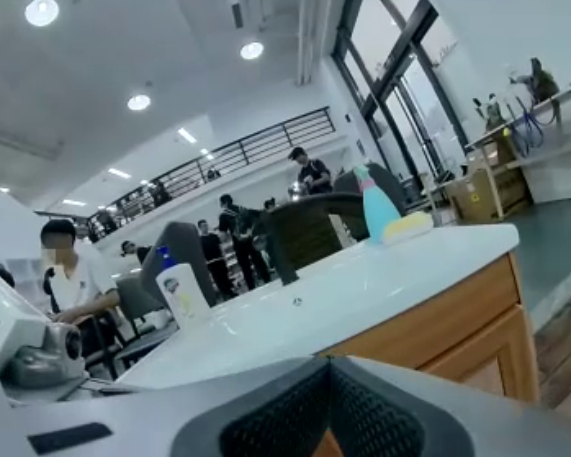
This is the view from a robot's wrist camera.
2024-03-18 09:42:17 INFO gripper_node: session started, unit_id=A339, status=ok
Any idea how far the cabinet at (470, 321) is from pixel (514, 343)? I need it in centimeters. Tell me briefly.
Around 9 centimeters.
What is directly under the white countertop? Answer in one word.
Cabinet
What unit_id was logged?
The logged unit_id is A339.
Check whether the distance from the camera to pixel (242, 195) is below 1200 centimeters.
Yes
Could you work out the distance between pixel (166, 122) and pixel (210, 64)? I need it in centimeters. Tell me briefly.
Around 170 centimeters, point to point.
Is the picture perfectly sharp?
No, it looks somewhat soft and blurry, especially in the background.
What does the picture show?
A tilted wide-angle view of a bright indoor space shows a white countertop with bottles on a wooden cabinet, with several people and a railed upper level behind.
